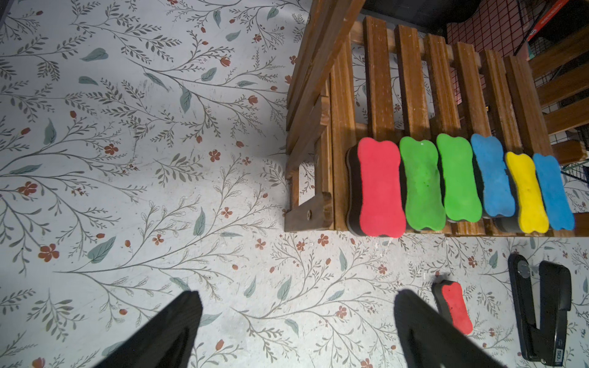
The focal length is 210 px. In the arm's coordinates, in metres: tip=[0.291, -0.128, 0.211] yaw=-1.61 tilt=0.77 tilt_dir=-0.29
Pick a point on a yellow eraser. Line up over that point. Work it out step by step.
Yellow eraser: at (532, 217)
Where the gripper would land: (261, 263)
Gap right in the picture ~ 0.219 m
Gap up in the picture ~ 0.044 m
Picture right, in the arm's axes = (cos(yaw), sin(yaw)) = (cos(-1.61), sin(-1.61)) = (-0.039, -0.999)
Picture up, in the arm's axes = (-sin(yaw), cos(yaw)) = (0.999, -0.039)
Move = gap right * picture right + gap up * picture up = 0.219 * (-0.039, -0.999) + 0.044 * (0.999, -0.039) = (0.035, -0.220) m
New position = tip + move = (0.291, -0.128) + (0.035, -0.220) = (0.326, -0.348) m
Length of the move = sqrt(0.035**2 + (-0.220)**2) = 0.223 m
Lined up already (within 0.02 m)? 0.223 >= 0.02, so no
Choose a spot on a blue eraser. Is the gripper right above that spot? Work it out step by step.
Blue eraser: at (487, 148)
Where the gripper would land: (261, 263)
Gap right in the picture ~ 0.183 m
Gap up in the picture ~ 0.099 m
Picture right, in the arm's axes = (cos(yaw), sin(yaw)) = (cos(-1.61), sin(-1.61)) = (-0.039, -0.999)
Picture up, in the arm's axes = (-sin(yaw), cos(yaw)) = (0.999, -0.039)
Move = gap right * picture right + gap up * picture up = 0.183 * (-0.039, -0.999) + 0.099 * (0.999, -0.039) = (0.092, -0.187) m
New position = tip + move = (0.291, -0.128) + (0.092, -0.187) = (0.383, -0.315) m
Length of the move = sqrt(0.092**2 + (-0.187)**2) = 0.208 m
Lined up (within 0.02 m)? 0.208 >= 0.02, so no
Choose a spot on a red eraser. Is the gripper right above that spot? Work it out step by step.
Red eraser: at (448, 289)
Where the gripper would land: (261, 263)
Gap right in the picture ~ 0.282 m
Gap up in the picture ~ -0.039 m
Picture right, in the arm's axes = (cos(yaw), sin(yaw)) = (cos(-1.61), sin(-1.61)) = (-0.039, -0.999)
Picture up, in the arm's axes = (-sin(yaw), cos(yaw)) = (0.999, -0.039)
Move = gap right * picture right + gap up * picture up = 0.282 * (-0.039, -0.999) + (-0.039) * (0.999, -0.039) = (-0.050, -0.280) m
New position = tip + move = (0.291, -0.128) + (-0.050, -0.280) = (0.241, -0.408) m
Length of the move = sqrt((-0.050)**2 + (-0.280)**2) = 0.284 m
Lined up (within 0.02 m)? 0.284 >= 0.02, so no
